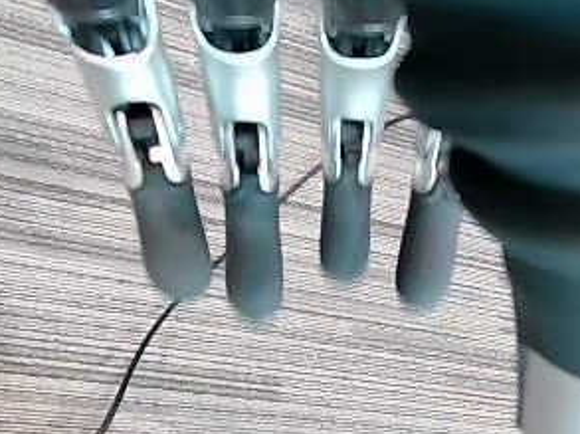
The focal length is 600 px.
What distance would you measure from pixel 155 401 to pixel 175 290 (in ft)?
1.51

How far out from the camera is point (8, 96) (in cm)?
62.7

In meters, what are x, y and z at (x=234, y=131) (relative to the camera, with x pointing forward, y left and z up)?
(0.146, 0.012, 0.019)

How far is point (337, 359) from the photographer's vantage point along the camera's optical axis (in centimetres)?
63.0

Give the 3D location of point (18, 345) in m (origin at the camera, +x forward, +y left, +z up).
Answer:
(0.560, 0.243, -0.118)

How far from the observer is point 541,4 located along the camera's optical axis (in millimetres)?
56

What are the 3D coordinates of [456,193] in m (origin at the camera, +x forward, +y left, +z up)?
(0.085, -0.024, 0.003)

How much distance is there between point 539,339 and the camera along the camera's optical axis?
92mm

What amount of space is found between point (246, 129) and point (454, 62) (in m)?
0.09

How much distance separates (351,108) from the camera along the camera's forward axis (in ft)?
0.47

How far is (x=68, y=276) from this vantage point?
23.17 inches

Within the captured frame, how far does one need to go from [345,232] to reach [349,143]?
0.03m

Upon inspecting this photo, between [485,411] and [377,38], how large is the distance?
626 mm

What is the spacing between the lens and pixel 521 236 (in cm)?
7.5

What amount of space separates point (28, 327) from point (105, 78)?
0.50 meters

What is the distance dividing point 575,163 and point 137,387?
562 millimetres

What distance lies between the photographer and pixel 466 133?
69 mm

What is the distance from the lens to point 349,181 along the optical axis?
6.29 inches
